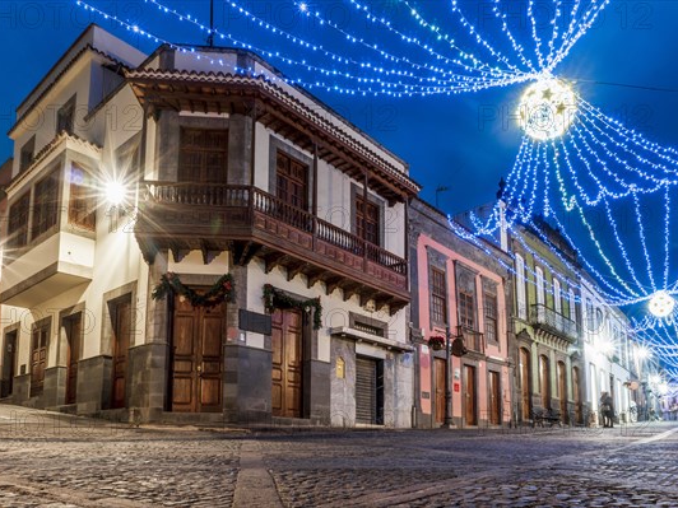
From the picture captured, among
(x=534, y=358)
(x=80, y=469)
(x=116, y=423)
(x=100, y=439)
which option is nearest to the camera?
(x=80, y=469)

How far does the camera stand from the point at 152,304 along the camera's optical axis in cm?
1560

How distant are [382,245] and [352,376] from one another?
4.20 metres

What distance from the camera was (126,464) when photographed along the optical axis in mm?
6179

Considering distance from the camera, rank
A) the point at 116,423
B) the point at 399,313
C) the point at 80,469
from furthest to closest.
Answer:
the point at 399,313
the point at 116,423
the point at 80,469

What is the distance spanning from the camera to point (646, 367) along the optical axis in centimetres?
6703

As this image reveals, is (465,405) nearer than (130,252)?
No

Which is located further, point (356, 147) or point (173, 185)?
point (356, 147)

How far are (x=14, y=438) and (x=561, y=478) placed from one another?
7336 mm

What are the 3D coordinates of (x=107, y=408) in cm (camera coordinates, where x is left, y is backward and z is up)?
(527, -1661, -351)

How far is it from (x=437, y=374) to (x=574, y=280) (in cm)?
1745

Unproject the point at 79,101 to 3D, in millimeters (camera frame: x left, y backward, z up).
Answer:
(7013, -19729, 4137)

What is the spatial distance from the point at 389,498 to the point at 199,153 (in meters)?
13.4

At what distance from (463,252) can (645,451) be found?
636 inches

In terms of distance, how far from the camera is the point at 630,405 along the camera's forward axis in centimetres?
5243

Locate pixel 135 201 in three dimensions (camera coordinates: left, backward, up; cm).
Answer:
(450, -1612, 116)

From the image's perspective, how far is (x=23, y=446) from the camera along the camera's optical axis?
8303mm

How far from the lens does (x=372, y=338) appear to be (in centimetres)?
1954

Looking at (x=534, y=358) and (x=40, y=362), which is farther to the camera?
(x=534, y=358)

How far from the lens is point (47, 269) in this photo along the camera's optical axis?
58.3 ft

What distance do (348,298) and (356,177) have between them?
348cm

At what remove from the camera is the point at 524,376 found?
1150 inches

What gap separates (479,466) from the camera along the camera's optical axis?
254 inches
